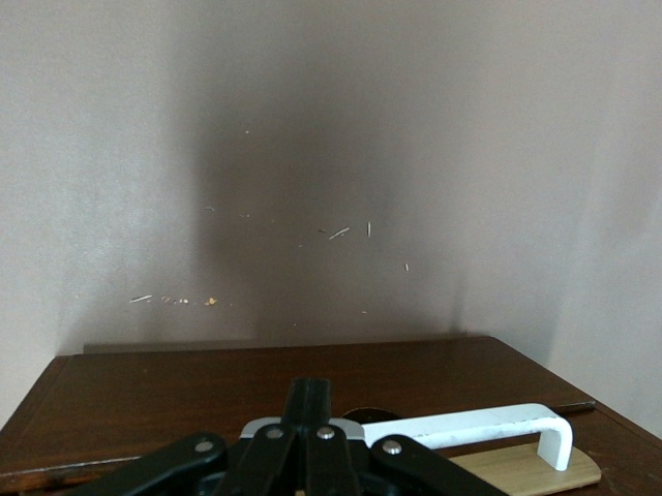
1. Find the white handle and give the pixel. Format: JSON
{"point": [486, 426]}
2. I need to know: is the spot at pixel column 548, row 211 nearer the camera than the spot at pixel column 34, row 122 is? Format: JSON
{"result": false}
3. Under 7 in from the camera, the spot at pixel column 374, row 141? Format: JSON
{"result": false}
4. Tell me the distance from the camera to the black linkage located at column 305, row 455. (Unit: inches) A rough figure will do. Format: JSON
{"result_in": 4}
